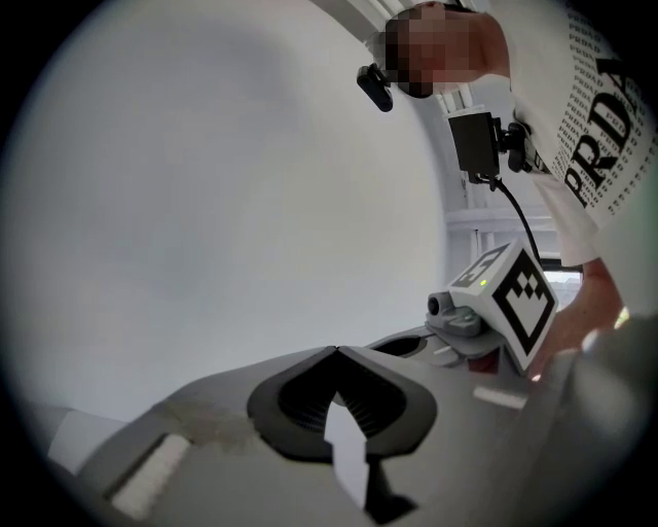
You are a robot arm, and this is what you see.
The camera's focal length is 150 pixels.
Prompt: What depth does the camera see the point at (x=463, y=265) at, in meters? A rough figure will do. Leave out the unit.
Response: 1.69

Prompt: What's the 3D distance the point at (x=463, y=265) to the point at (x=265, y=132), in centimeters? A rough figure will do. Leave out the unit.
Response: 239

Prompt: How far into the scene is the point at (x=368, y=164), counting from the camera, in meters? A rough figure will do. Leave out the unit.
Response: 0.52

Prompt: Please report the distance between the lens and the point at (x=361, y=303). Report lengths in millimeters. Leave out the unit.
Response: 503

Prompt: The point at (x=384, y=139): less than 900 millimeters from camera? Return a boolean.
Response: True

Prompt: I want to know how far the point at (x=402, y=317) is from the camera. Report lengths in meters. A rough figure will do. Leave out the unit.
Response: 0.75

